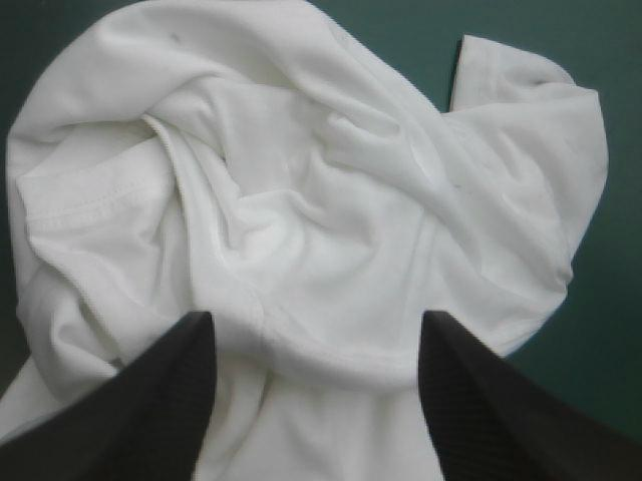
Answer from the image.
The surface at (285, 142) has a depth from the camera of 246 mm.
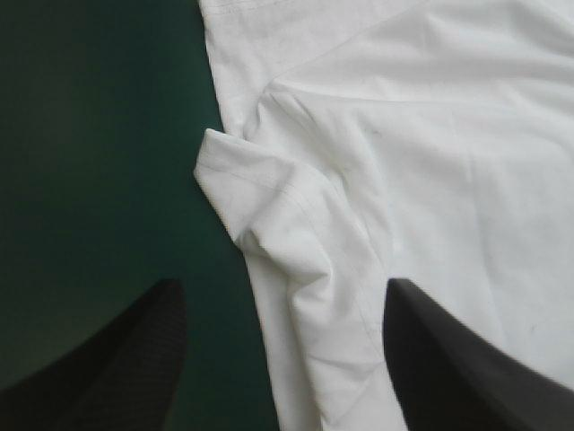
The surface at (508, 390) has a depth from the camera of 69 mm.
